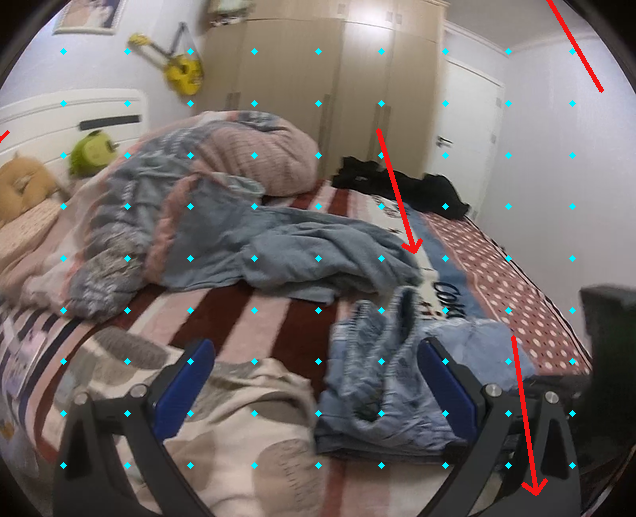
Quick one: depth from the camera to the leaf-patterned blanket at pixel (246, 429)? The leaf-patterned blanket at pixel (246, 429) sits about 14.7 cm away.
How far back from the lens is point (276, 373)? Its depth is about 21.7 cm.
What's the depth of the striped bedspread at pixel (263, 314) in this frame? About 34.4 cm from the camera.
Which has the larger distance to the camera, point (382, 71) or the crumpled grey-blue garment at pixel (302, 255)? Point (382, 71) is the more distant one.
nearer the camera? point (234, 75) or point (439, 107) The closer one is point (234, 75).
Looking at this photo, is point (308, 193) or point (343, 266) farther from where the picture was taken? That's point (308, 193).
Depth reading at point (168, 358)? I'd say 22.8 cm.
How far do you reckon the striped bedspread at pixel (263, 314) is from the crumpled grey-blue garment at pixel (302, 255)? 11.0 cm or so.
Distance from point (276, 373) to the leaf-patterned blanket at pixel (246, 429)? It's about 7.3 cm.
